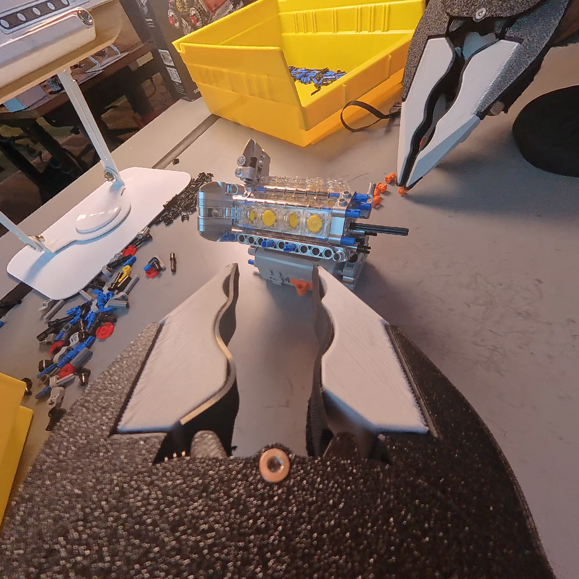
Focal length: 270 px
Operator: Camera distance of the yellow bin @ (305, 66)?
Robot: 49.8 centimetres
Operator: What is the distance between the camera and the grey brick-built engine model @ (285, 227)?
Robot: 17.2 centimetres
Operator: Is the camera more than 300 centimetres away from point (103, 132)? Answer yes or no.
Robot: no
